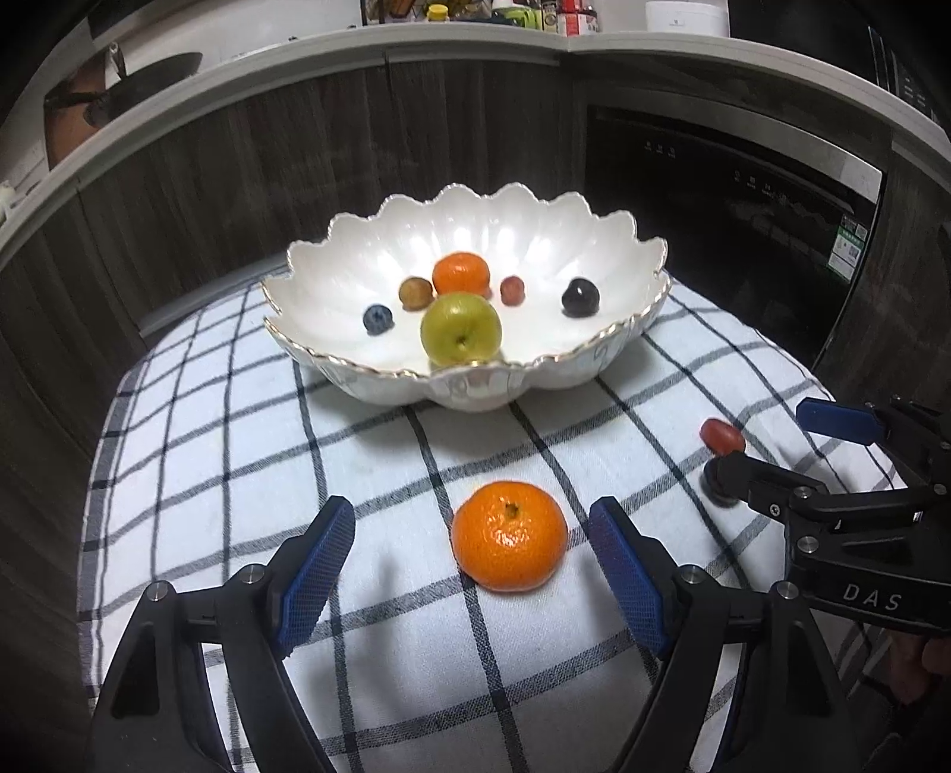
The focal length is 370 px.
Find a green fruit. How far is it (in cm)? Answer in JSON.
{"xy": [460, 328], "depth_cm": 19.8}
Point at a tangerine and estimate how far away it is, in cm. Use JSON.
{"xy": [510, 530], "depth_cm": 12.7}
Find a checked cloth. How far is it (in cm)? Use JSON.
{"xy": [226, 446], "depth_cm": 20.1}
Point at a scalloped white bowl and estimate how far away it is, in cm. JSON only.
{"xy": [550, 242], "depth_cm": 31.2}
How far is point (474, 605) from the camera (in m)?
0.137
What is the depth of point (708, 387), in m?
0.207
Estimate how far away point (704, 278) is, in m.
0.526
